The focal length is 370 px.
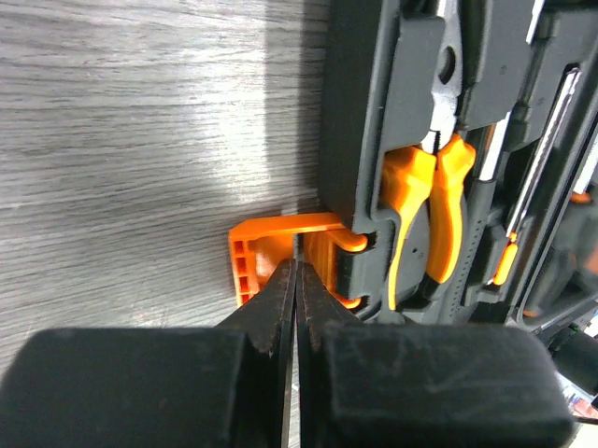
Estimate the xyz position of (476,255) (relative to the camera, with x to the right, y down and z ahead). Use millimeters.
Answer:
(100, 17, 205)

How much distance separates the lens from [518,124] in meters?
0.163

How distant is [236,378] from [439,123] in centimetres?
12.4

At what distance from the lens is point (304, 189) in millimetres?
145

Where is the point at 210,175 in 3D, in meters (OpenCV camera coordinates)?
(-0.029, -0.016, 0.121)

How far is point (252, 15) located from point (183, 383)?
0.344ft

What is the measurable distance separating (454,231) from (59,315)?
157 millimetres

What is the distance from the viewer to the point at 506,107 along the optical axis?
0.143 m

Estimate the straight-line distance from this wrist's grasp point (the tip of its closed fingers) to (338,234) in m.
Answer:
0.026

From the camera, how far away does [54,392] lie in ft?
0.101

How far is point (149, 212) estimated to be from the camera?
11.6 cm

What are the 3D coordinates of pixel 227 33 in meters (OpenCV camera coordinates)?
(-0.020, -0.055, 0.104)

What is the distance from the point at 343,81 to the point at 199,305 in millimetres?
98

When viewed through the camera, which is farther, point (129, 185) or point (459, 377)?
point (129, 185)

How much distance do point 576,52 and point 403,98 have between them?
10.5 cm

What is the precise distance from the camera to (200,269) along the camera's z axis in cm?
13.6

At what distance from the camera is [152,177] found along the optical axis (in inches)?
4.38

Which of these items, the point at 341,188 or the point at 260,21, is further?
the point at 341,188

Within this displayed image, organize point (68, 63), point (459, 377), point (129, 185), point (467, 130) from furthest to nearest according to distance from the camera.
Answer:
point (467, 130) → point (129, 185) → point (68, 63) → point (459, 377)

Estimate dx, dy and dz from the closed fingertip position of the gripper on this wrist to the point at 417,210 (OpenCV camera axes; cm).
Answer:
(5.1, -2.3, 0.1)

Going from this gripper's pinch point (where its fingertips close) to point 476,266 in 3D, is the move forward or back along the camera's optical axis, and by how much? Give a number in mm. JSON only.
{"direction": "forward", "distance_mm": 60}

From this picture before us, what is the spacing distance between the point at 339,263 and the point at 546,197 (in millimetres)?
145

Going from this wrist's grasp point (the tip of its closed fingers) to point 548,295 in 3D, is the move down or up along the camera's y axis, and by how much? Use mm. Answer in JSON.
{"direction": "down", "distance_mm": 38}

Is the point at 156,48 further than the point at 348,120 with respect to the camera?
No

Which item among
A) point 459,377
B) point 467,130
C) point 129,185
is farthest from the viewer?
point 467,130

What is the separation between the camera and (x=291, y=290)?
0.374 ft

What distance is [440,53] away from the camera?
0.115 meters
